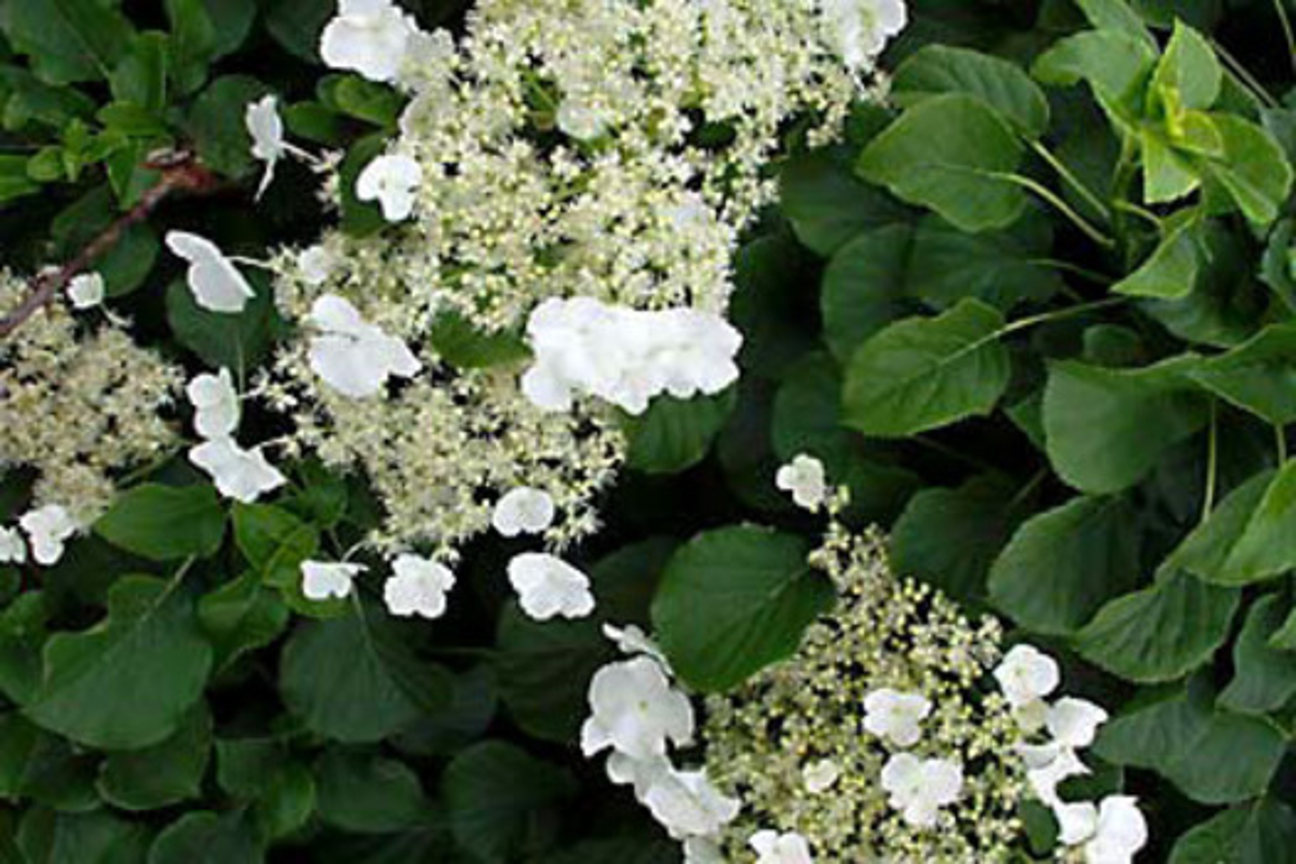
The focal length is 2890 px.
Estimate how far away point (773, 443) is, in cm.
95.4
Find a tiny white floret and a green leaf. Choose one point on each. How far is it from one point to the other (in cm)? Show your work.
Tiny white floret: pixel (549, 586), depth ≈ 91.9 cm
Green leaf: pixel (124, 670), depth ≈ 95.6 cm
Difference across the image ≈ 14.5 cm
Depth difference = 95.6 − 91.9 = 3.7 cm
Distance = √(difference across the image² + depth difference²) = √(14.5² + 3.7²) = 15.0 cm
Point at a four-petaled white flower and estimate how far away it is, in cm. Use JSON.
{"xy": [356, 351], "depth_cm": 86.9}
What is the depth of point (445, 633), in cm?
106.9
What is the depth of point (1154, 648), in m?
0.902
